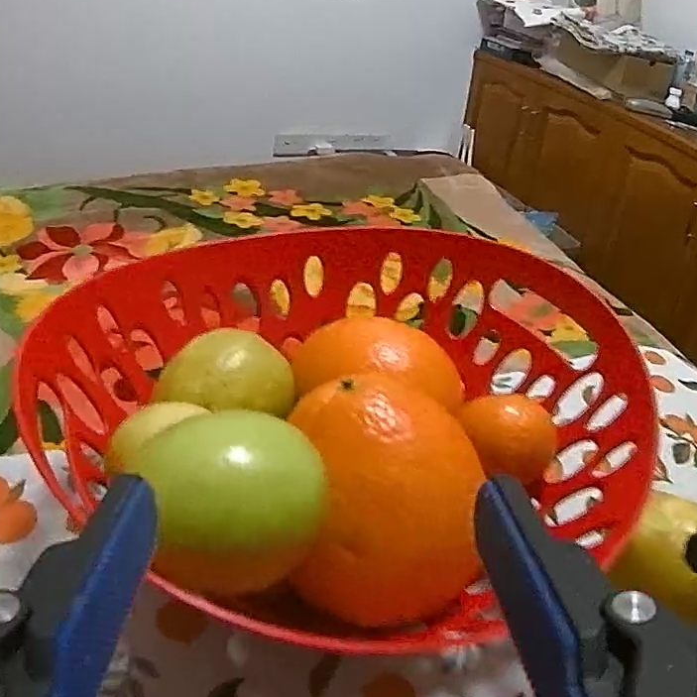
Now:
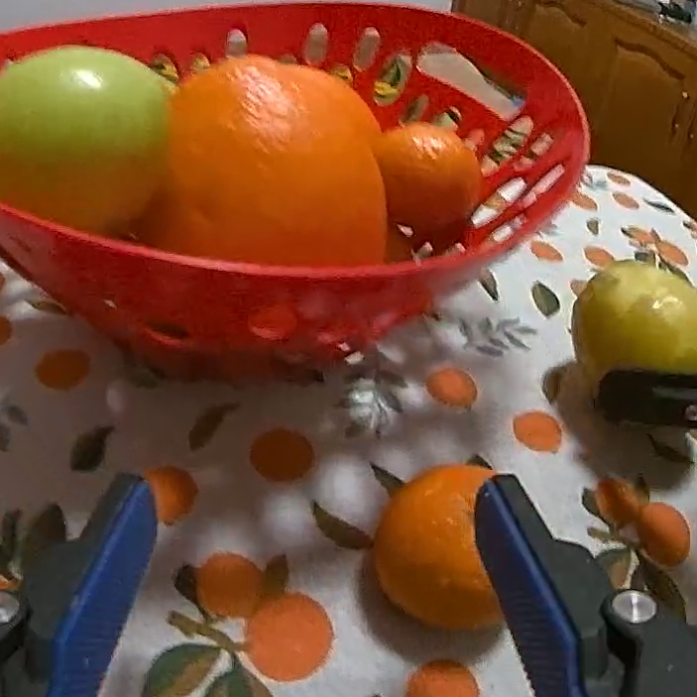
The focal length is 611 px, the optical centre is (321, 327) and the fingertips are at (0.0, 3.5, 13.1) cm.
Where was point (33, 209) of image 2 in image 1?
[213, 590]
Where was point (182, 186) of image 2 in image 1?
[330, 529]
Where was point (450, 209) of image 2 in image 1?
[532, 472]
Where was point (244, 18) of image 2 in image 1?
[321, 244]
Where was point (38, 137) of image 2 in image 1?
[223, 536]
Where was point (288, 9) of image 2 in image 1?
[363, 235]
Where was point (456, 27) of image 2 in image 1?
[525, 260]
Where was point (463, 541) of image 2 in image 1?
out of view
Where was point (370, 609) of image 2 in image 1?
out of view
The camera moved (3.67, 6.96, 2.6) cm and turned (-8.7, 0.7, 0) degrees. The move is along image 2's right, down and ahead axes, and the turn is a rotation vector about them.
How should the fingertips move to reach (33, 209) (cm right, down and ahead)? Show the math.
Match in image 1: (213, 590)
Lens distortion: too large to triangulate
Depth by eye ≈ 12.5 cm
Right of the camera ≈ -6.5 cm
Down from the camera ≈ -2.7 cm
Offset = (right, down, depth) - fingertips = (-6.5, -2.7, 12.5) - (0.0, 3.5, 13.1) = (-6.5, -6.2, -0.6) cm
Is that point where the fingertips would close? no
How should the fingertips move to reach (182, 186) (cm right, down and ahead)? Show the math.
Match in image 1: (330, 529)
Lens distortion: small
With the camera's turn undone = (330, 529) rotated by (8.7, -0.7, 0) degrees = (322, 430)
Shift in y = 430 - 186 = 244 px
Pixels from centre = 430 - 327 = 103 px
Depth = (focal length × move down - pixels from centre × move ahead) / shift = (611 × 6.96 - 103 × 2.6) / 244 = (4252.56 - 267.8) / 244 = 3984.76 / 244 = 16.3 cm
Right of the camera ≈ -3.8 cm
Down from the camera ≈ -3.9 cm
Offset = (right, down, depth) - fingertips = (-3.8, -3.9, 16.3) - (0.0, 3.5, 13.1) = (-3.8, -7.4, 3.2) cm
Is that point where the fingertips would close? no
